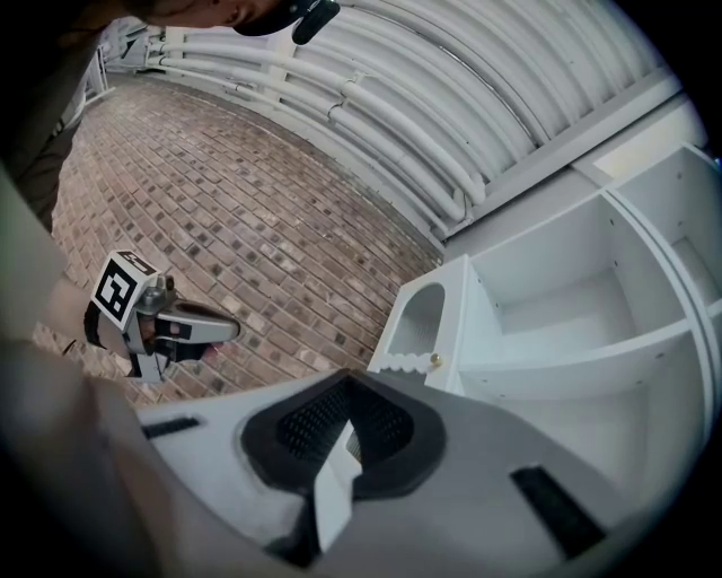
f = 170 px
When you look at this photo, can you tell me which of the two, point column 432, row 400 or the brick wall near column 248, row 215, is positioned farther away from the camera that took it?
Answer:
It's the brick wall near column 248, row 215.
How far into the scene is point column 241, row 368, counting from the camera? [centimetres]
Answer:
Roughly 44.7 centimetres.
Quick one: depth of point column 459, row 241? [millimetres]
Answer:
1109 millimetres from the camera.
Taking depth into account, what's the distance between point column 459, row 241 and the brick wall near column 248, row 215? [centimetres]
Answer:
Best guess: 130.2 centimetres.
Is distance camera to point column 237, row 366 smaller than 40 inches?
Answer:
Yes.
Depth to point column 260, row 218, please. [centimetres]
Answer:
The camera is 61.6 centimetres from point column 260, row 218.
